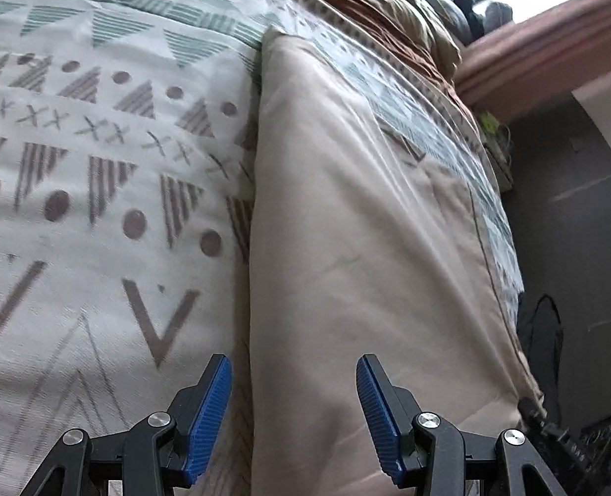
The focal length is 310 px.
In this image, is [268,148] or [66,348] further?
[268,148]

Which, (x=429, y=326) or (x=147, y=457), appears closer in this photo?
(x=147, y=457)

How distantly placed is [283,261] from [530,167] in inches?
74.08

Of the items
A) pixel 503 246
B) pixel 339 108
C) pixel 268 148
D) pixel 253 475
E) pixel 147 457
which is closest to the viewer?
pixel 147 457

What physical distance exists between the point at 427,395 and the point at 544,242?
5.120 feet

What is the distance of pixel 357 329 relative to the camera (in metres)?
0.165

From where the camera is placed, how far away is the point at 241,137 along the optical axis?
0.222 metres

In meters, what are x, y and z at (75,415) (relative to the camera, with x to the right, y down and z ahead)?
(-0.099, 0.069, 0.088)

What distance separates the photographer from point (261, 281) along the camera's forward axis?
0.157 m

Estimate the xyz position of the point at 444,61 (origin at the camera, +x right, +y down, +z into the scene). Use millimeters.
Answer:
(519, -710, 901)

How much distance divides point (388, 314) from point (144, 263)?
0.145 meters

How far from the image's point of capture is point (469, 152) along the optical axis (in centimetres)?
70.2

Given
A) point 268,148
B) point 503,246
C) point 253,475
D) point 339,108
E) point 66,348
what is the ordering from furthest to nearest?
1. point 503,246
2. point 339,108
3. point 268,148
4. point 253,475
5. point 66,348

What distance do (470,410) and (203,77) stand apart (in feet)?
1.179

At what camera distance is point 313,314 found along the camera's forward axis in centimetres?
15.1

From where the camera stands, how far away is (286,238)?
163 millimetres

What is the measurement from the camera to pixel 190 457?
0.200ft

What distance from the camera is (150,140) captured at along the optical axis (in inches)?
6.71

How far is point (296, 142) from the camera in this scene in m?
0.195

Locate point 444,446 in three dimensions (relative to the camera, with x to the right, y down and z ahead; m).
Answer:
(0.037, 0.050, 0.061)

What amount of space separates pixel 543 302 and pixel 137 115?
703 mm

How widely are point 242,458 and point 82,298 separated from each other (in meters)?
0.114

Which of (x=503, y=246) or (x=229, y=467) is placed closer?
(x=229, y=467)
